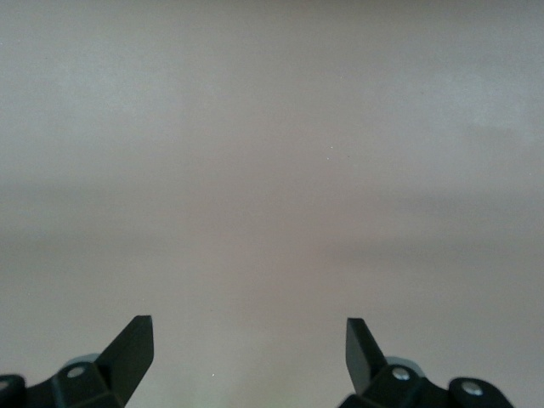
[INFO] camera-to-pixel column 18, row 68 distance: 52 centimetres.
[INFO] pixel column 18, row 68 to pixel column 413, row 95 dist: 64 centimetres.
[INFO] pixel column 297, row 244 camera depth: 58 centimetres.
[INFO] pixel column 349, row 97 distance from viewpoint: 52 centimetres.
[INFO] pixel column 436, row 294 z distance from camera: 59 centimetres.
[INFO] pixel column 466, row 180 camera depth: 55 centimetres.
